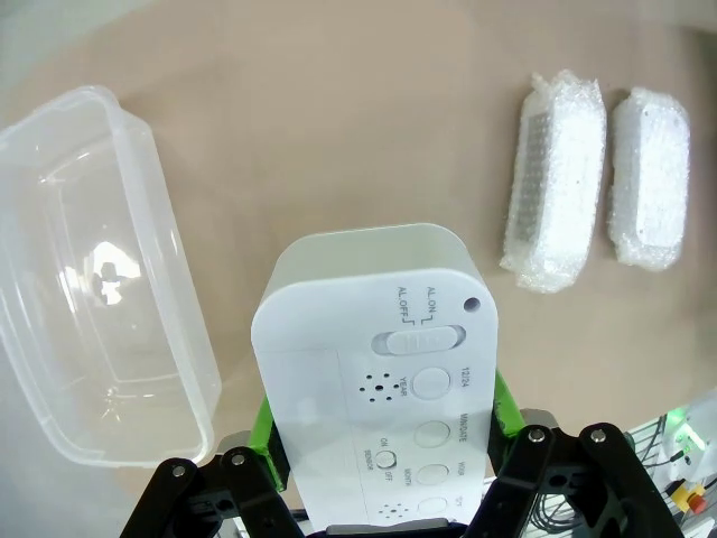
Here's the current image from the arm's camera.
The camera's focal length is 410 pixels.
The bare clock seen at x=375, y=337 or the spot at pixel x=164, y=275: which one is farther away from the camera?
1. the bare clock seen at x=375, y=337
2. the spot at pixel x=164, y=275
2
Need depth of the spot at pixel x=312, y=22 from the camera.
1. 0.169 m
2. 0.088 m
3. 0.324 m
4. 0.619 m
3
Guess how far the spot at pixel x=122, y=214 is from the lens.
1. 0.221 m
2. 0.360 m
2
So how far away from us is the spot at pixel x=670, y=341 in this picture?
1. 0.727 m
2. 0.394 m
2
